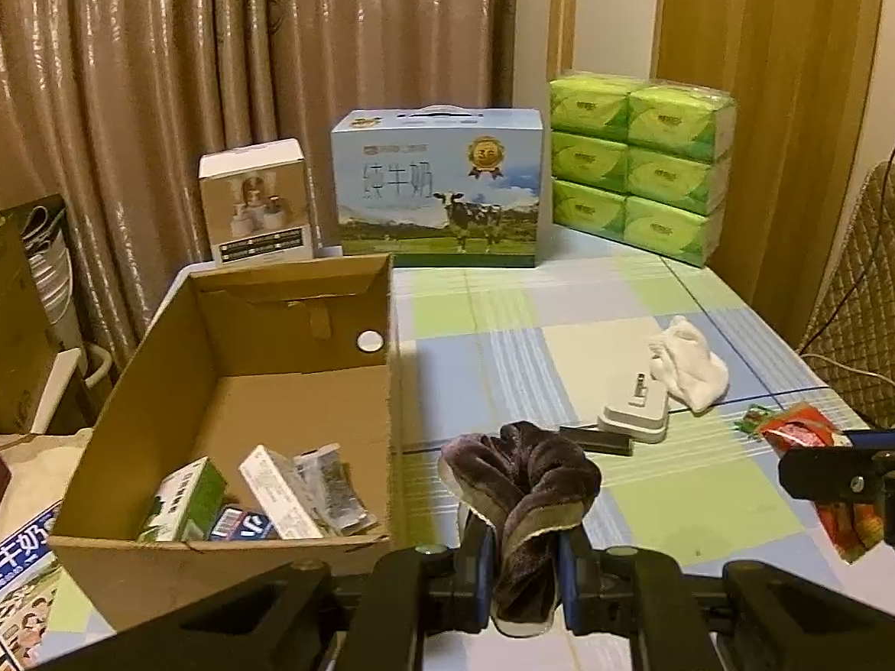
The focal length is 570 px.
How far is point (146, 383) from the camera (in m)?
0.391
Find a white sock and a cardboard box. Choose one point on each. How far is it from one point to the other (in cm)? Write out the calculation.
White sock: at (687, 367), depth ≈ 56.3 cm
Cardboard box: at (254, 358), depth ≈ 55.5 cm
Gap in the image plane ≈ 45.2 cm
Depth gap = 56.3 - 55.5 = 0.8 cm
Total distance = √(gap in the image plane² + depth gap²) = √(45.2² + 0.8²) = 45.2 cm
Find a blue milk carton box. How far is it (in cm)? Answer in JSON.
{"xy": [436, 185], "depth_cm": 70.7}
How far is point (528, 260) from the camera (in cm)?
78.3
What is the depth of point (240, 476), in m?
0.455
